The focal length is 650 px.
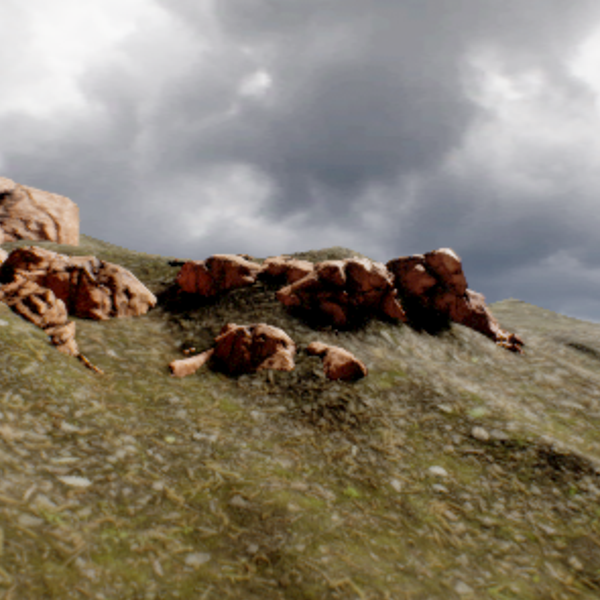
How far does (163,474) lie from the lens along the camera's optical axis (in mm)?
37308

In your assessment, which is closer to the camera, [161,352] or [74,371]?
[74,371]

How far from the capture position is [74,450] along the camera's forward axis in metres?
37.6

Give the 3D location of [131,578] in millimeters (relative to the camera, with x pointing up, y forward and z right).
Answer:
(-11442, 29681, -6956)

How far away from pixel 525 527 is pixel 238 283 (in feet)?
114

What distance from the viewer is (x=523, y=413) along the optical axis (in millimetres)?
49765

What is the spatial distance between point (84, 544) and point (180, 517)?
4704 mm

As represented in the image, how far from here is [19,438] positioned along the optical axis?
121ft

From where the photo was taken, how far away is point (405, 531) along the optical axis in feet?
116

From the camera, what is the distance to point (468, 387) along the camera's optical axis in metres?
51.9

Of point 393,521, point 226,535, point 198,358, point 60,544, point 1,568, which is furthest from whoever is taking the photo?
point 198,358

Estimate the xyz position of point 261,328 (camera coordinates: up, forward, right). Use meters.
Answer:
(-1.97, 52.74, -2.89)

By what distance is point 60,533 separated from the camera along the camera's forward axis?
31.2 m

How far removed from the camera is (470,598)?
31329 mm

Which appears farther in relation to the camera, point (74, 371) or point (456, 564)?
point (74, 371)

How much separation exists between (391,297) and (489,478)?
21.3 m

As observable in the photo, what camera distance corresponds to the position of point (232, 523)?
34.0 m

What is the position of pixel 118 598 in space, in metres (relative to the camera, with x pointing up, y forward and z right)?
(-11.75, 28.52, -7.14)

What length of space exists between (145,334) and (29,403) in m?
16.1

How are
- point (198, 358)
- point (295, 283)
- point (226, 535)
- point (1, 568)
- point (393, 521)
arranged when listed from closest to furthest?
point (1, 568), point (226, 535), point (393, 521), point (198, 358), point (295, 283)

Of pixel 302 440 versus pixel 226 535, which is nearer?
pixel 226 535

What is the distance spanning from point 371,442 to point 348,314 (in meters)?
16.1

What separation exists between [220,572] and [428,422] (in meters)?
19.8
